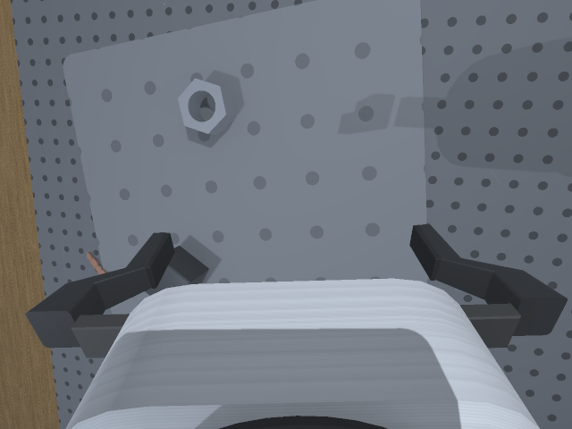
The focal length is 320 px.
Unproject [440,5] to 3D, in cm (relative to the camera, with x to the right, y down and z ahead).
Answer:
(10.9, -14.8, 22.9)

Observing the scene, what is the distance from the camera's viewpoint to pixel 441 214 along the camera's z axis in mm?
253

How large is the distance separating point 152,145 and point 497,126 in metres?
0.285

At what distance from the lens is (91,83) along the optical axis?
0.992 feet

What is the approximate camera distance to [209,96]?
27.8cm

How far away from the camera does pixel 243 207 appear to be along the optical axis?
0.290 meters

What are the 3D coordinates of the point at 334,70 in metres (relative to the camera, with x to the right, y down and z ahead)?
(0.038, -0.113, 0.252)

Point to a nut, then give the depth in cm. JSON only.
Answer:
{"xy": [194, 104], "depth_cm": 27.2}

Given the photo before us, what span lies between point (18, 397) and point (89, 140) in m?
2.014

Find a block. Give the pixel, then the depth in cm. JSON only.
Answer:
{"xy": [180, 271], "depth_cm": 27.9}

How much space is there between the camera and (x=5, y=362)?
1.601m

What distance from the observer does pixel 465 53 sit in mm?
230

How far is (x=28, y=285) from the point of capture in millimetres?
1474

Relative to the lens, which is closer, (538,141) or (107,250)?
(538,141)

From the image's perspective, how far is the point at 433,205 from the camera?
0.832ft

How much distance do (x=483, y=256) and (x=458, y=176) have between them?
0.066m

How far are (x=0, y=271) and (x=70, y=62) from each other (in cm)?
168.9

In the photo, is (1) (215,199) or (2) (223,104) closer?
(2) (223,104)

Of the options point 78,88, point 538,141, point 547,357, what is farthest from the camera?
point 78,88
